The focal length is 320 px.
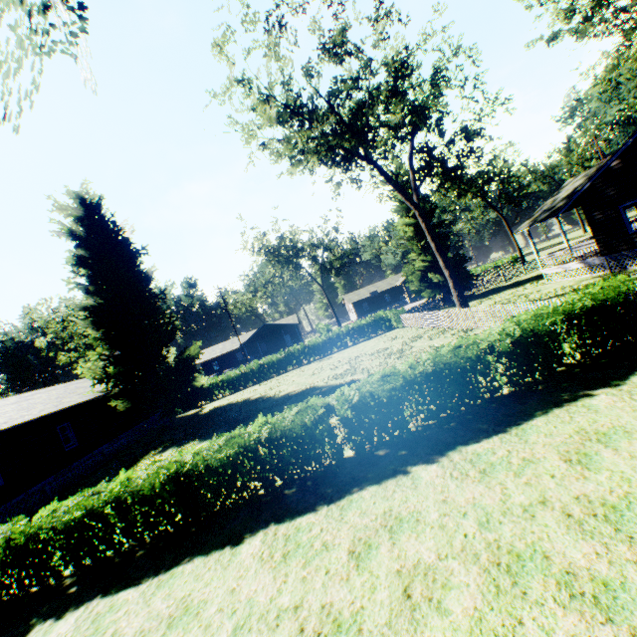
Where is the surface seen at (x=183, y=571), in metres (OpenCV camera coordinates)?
(-2.79, 5.24, 6.59)

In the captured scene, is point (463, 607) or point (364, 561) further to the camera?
point (364, 561)

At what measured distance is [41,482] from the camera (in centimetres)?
1731

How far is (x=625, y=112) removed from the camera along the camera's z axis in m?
33.2

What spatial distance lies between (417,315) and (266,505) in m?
20.7

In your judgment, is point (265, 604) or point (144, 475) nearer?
point (265, 604)

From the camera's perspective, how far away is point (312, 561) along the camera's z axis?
547 cm

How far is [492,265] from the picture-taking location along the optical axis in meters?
57.4

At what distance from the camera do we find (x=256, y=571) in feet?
18.9

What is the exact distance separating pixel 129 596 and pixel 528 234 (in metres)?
29.0

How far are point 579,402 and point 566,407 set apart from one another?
304 millimetres

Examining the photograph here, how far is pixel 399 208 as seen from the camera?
3419 centimetres

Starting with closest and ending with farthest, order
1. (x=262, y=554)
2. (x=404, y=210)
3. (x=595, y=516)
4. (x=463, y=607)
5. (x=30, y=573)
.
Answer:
(x=463, y=607), (x=595, y=516), (x=262, y=554), (x=30, y=573), (x=404, y=210)

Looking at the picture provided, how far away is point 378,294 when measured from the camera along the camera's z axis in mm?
67438

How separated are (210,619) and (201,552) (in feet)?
6.94

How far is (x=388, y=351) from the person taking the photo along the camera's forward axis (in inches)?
858

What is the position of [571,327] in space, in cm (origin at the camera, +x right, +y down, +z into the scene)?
(669, 25, 841)

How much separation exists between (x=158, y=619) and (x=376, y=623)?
407 cm

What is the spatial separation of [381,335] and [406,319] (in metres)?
3.42

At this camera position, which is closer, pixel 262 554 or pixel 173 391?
pixel 262 554

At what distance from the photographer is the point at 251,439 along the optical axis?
26.4 ft

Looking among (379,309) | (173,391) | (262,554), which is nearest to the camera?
(262,554)

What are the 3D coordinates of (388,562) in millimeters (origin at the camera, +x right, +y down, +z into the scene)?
(1066, 3713, 4840)
